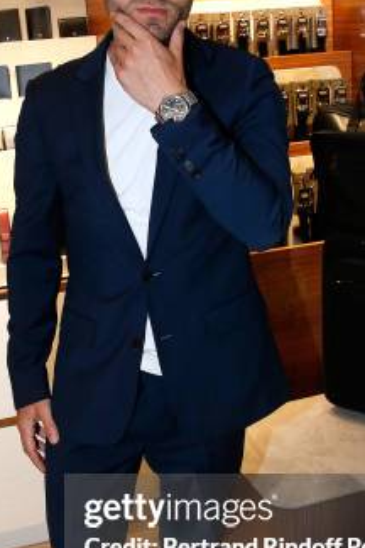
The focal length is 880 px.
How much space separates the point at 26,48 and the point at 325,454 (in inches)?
58.5

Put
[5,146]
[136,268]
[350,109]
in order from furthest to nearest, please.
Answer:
1. [5,146]
2. [350,109]
3. [136,268]

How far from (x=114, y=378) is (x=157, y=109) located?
19.0 inches

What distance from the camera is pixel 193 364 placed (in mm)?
1570

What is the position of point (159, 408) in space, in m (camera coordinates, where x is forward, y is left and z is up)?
(1.61, 0.04, -0.25)

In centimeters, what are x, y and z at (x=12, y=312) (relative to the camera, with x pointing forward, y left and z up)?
(167, 32, -7)

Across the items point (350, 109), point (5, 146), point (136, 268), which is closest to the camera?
point (136, 268)

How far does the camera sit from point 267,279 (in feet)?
9.34

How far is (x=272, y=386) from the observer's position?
165cm

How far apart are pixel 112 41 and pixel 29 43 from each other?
1.21 m

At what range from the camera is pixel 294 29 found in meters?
3.01

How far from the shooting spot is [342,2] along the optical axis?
3065mm

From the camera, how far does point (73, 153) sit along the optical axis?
5.08 ft

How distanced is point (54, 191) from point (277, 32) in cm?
160

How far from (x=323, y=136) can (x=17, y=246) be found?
95 centimetres

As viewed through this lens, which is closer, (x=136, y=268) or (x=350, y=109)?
(x=136, y=268)

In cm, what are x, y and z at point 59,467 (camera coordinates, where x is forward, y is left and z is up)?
(164, 23, -37)

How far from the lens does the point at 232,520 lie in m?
2.13

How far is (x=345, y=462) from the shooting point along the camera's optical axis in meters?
2.16

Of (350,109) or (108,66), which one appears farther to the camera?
(350,109)

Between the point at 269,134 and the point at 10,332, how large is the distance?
609mm

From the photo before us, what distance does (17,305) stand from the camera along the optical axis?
1.66 metres

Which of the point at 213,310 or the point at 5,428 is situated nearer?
the point at 213,310
